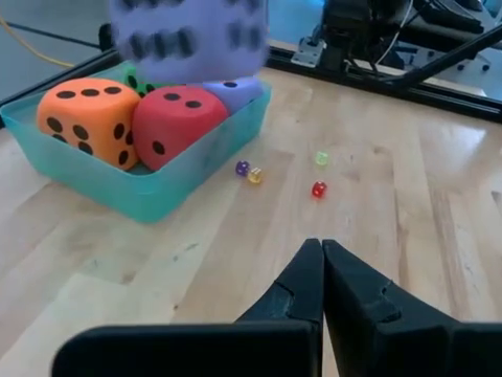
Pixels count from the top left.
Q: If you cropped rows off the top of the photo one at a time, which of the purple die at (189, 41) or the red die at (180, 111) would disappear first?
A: the purple die
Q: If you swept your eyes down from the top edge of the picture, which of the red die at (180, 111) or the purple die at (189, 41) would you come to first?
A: the purple die
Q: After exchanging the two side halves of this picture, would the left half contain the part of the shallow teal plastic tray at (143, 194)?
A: no
